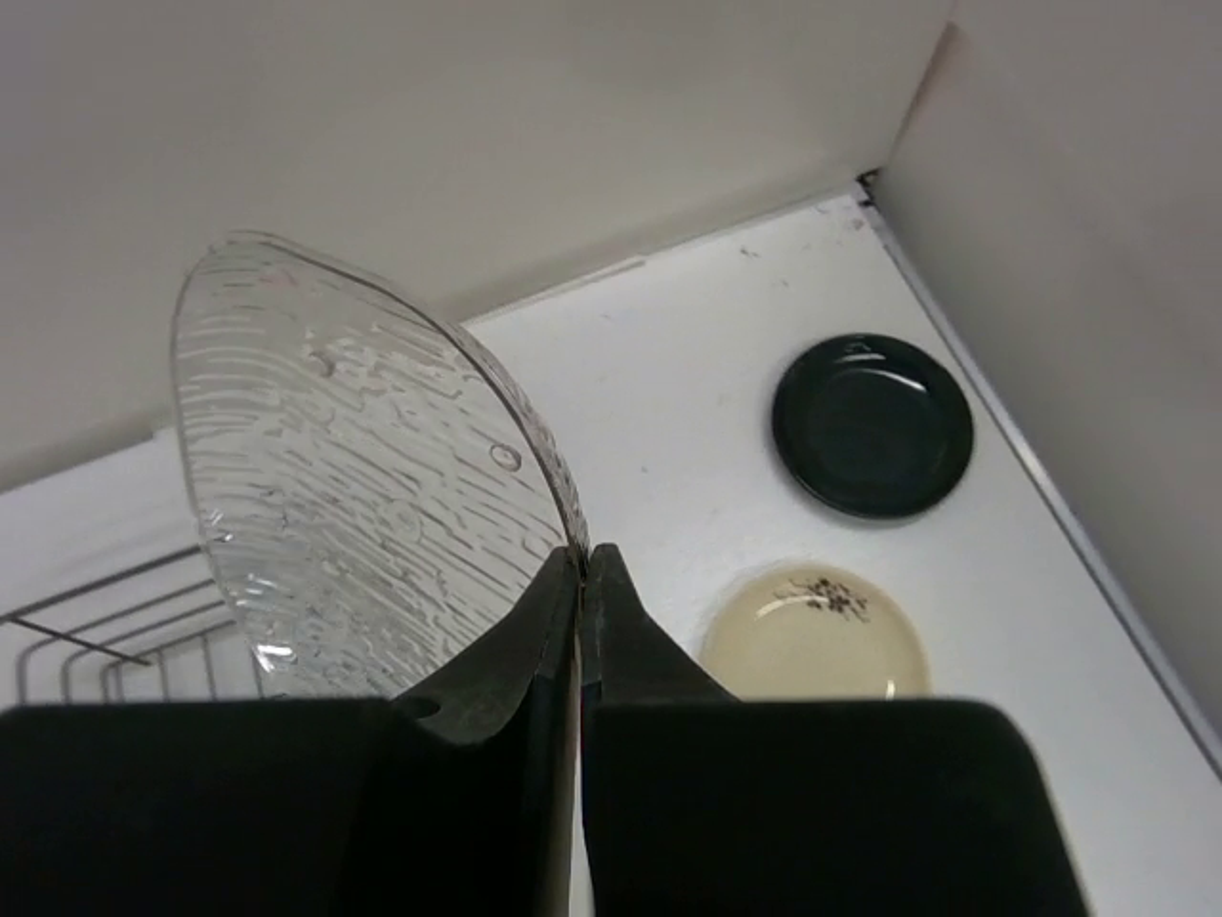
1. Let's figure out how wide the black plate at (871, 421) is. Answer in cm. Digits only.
14.7
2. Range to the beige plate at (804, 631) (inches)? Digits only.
20.5
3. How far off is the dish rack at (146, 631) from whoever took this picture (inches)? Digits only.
21.1
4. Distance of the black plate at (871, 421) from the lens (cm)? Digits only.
57.3
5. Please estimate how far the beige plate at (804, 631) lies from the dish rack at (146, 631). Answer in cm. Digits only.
46.8
